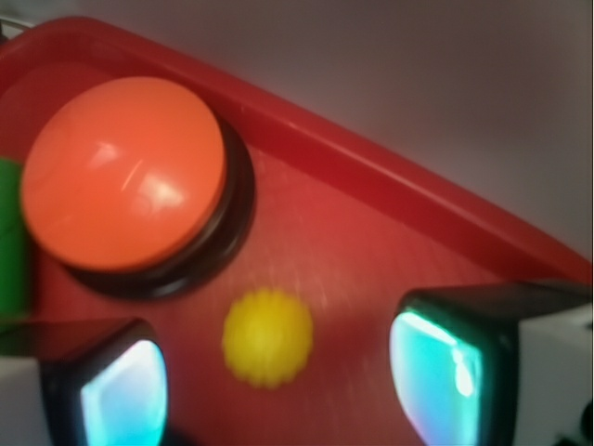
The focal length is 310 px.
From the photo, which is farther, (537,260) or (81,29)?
(81,29)

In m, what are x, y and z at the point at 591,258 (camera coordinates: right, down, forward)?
(0.122, 0.012, 0.108)

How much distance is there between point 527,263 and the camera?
11.0cm

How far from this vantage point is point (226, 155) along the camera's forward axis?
112 millimetres

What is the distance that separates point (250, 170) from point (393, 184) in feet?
0.18

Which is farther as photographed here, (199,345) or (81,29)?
(81,29)

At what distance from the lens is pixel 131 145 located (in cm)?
9.8

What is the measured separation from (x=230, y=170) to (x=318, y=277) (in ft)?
0.17

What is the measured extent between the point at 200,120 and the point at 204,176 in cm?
2.1

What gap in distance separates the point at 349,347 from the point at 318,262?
33mm

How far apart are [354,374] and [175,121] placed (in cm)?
10.8

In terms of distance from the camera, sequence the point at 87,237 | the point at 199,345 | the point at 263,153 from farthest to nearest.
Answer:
the point at 263,153 > the point at 199,345 > the point at 87,237

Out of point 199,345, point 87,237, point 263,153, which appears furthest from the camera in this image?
point 263,153

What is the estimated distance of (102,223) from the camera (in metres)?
0.09

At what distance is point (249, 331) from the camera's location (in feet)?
0.32

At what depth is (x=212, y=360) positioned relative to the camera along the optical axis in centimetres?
11.0

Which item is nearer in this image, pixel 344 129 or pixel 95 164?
pixel 95 164

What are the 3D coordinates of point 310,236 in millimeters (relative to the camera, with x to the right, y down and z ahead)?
(11, 4, 124)

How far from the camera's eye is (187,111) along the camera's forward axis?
10.3 centimetres

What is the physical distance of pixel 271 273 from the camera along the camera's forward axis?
0.392 ft

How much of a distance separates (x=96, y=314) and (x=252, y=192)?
77 mm

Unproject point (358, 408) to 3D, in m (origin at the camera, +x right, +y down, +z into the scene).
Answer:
(0.027, 0.064, 0.106)

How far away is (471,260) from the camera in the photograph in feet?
0.40
